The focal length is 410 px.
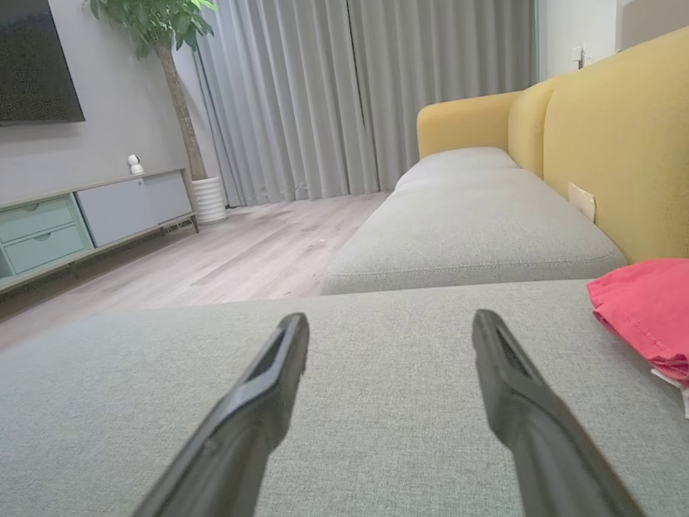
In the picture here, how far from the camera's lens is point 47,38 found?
99.36 inches

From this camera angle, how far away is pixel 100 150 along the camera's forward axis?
2955 millimetres

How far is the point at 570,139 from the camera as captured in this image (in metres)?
1.098

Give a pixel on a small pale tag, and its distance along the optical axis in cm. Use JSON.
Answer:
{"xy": [583, 201], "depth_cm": 94.4}

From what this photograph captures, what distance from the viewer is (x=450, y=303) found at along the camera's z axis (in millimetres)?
441

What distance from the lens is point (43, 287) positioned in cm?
240.5

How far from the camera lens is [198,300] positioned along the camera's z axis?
1805mm

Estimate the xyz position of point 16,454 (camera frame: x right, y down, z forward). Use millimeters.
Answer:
(-262, 156, 329)

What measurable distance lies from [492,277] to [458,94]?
332.7 cm

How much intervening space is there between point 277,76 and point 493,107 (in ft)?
6.961

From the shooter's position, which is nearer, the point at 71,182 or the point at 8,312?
the point at 8,312

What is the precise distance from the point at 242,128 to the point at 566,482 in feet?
14.485

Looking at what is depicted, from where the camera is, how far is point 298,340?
9.9 centimetres

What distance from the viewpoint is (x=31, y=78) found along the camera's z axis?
241.0 cm

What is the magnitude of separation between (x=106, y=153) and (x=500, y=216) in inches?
117.02

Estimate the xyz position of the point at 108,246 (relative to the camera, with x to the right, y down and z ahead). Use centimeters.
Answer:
(-136.9, -6.5, 250.9)

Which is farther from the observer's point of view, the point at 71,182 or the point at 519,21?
the point at 519,21

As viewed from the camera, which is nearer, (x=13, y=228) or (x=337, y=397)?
(x=337, y=397)
